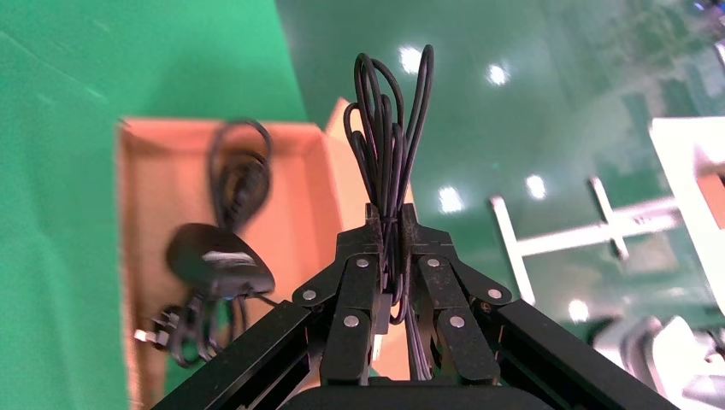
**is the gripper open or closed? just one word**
closed

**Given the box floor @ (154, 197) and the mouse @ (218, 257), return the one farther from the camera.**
The box floor.

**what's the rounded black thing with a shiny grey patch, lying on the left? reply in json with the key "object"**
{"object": "computer mouse"}

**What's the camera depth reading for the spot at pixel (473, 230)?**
23 inches.

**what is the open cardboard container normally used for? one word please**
storage

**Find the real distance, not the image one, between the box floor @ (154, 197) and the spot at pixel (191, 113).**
4 inches.

